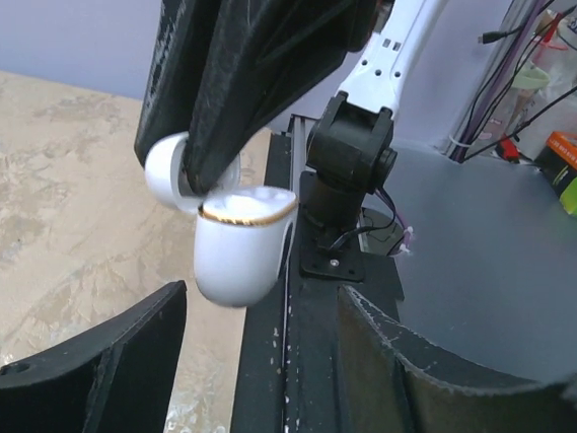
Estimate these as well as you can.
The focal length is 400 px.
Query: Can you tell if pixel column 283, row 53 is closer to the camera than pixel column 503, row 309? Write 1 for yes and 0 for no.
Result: 1
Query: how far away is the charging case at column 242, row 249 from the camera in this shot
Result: approx. 0.10 m
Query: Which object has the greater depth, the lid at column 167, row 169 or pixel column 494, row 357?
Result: pixel column 494, row 357
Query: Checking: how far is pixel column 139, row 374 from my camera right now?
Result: approx. 0.09 m
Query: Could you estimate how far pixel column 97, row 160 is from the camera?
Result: approx. 0.50 m
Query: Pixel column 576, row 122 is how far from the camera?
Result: approx. 0.74 m
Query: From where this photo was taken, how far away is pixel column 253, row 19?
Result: approx. 0.10 m
